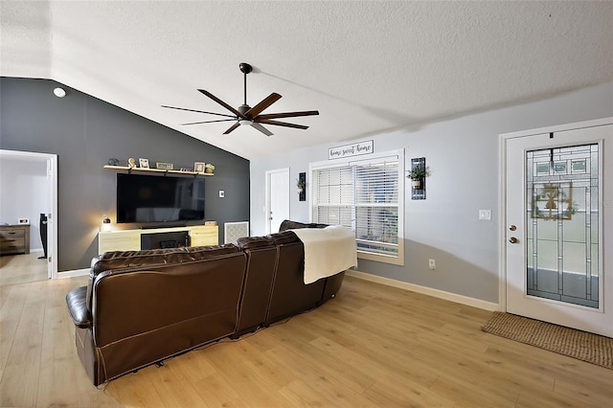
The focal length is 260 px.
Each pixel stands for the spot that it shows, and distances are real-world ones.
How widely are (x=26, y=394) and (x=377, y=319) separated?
2814 millimetres

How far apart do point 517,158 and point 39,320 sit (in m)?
5.48

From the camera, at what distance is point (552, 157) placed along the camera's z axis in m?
2.74

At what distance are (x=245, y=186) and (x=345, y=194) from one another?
3.12m

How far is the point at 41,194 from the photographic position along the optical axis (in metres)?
6.46

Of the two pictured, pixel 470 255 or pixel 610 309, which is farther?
pixel 470 255

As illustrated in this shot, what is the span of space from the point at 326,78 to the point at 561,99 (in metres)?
2.44

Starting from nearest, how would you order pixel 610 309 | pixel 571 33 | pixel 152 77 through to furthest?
pixel 571 33 → pixel 610 309 → pixel 152 77

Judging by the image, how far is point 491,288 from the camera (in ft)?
10.1

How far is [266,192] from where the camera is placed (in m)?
6.38

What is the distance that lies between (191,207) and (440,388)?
217 inches

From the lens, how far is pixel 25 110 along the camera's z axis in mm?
4230

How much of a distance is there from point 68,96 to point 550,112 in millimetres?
6989

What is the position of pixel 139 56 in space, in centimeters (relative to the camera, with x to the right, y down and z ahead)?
(-210, -185, 329)

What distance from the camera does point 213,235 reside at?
5.98 metres

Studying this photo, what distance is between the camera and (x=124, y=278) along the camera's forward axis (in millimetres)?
1631

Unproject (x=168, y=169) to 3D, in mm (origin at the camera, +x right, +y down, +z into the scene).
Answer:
(-2910, -735, 5516)

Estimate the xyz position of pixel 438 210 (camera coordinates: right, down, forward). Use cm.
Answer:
(177, 8, 353)

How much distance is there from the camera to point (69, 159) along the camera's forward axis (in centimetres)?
458

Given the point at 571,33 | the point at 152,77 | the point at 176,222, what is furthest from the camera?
the point at 176,222

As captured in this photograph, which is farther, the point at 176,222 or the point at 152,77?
the point at 176,222

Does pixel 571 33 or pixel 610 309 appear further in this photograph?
pixel 610 309

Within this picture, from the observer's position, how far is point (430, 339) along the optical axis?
241cm
